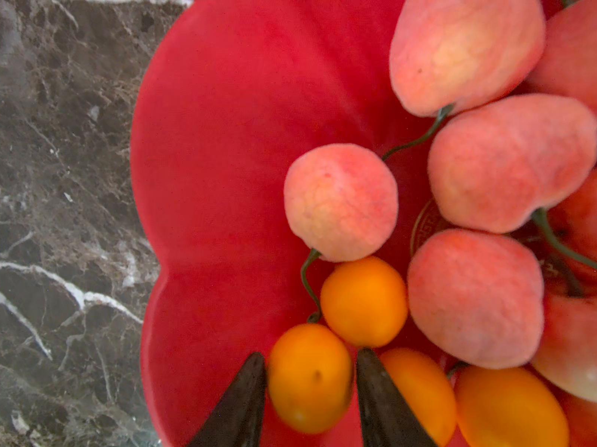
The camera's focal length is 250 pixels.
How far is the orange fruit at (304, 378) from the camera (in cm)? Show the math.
Physical size ≈ 2.9 cm
Opposite edges: (267, 378), (352, 378)
Apparent size = 352 - 267 = 85 px
Depth = focal length * physical size / apparent size = 250 * 2.9 / 85 = 8.5 cm
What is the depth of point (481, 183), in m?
0.07
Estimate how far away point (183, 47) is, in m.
0.08
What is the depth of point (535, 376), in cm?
8.5
